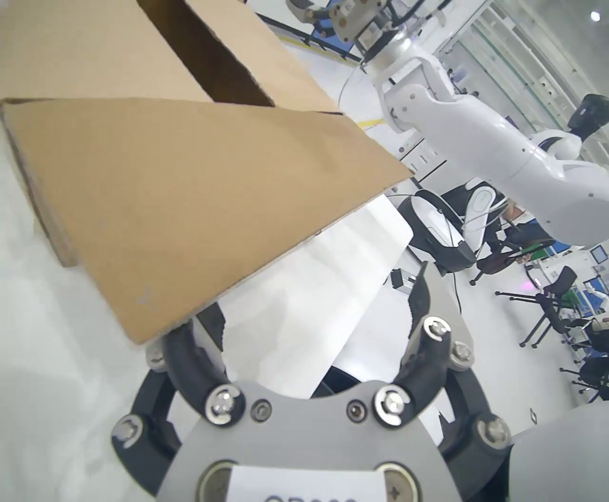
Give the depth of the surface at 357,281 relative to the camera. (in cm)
40.4 centimetres
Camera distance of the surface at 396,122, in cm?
36.6 centimetres
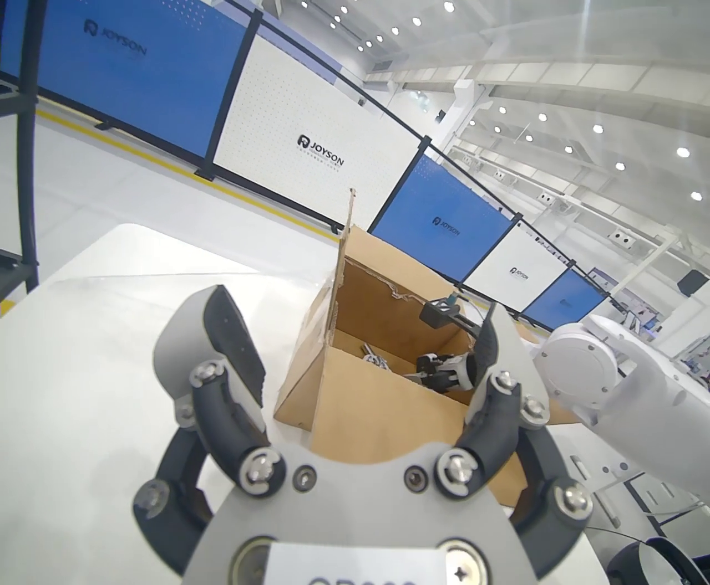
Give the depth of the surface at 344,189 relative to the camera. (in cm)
240.1 centimetres
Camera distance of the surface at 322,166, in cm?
223.9 centimetres
